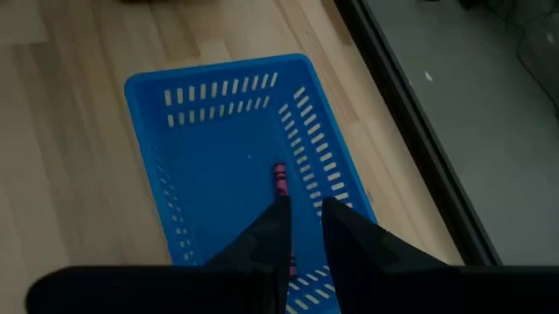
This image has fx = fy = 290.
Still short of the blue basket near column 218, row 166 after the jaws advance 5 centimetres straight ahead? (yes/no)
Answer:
Yes.
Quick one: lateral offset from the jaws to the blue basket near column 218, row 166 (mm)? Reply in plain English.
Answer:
The lateral offset of the blue basket near column 218, row 166 from the gripper fingertips is 56 millimetres left.
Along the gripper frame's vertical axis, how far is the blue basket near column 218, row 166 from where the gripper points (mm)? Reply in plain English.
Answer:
The up/down move of the end effector in its own frame that lines it up with the blue basket near column 218, row 166 is 21 millimetres down.
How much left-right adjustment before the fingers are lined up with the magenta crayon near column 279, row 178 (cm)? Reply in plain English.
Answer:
Lining my fingers up with the magenta crayon near column 279, row 178 takes a sideways move of 1.2 centimetres left.
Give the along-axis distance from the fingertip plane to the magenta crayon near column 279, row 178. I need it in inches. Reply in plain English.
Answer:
The fingertips would come level with the magenta crayon near column 279, row 178 after a forward move of 3.8 inches.
